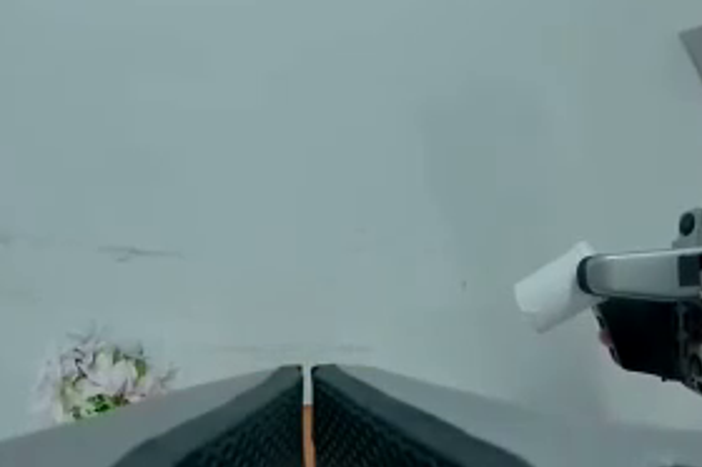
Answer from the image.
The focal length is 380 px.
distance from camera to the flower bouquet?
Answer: Close to 42.9 cm.
